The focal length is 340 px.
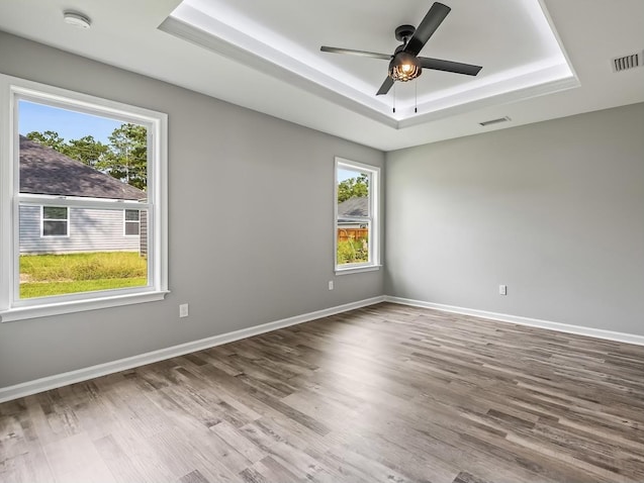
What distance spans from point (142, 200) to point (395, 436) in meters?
2.79

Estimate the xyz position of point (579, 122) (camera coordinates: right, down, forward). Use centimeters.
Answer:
(300, -138, 399)

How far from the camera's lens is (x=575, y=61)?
279cm

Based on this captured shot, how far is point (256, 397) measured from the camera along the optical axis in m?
2.46

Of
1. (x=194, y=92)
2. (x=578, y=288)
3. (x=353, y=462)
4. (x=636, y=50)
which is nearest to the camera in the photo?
(x=353, y=462)

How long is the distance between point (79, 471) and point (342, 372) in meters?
1.83

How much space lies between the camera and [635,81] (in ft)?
10.3

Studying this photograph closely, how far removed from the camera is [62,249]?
272cm

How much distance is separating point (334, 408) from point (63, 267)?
237cm

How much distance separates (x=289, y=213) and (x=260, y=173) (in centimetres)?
64

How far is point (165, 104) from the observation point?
10.4 ft

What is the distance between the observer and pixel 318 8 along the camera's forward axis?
8.46ft

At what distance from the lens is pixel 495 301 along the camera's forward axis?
4653 millimetres

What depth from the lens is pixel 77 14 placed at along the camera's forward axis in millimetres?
2200

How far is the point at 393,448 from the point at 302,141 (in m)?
3.57

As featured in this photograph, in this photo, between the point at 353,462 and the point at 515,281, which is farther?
the point at 515,281

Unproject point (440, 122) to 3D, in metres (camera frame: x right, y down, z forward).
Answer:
(1.47, -1.48, 4.27)

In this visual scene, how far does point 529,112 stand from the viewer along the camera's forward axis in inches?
154

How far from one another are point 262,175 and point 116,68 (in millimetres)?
1651

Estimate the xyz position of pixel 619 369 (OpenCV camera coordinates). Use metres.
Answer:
(2.61, 1.12, 3.01)

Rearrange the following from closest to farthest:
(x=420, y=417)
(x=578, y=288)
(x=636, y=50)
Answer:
(x=420, y=417), (x=636, y=50), (x=578, y=288)

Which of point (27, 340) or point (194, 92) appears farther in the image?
point (194, 92)

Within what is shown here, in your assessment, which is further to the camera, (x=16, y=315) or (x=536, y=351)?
(x=536, y=351)
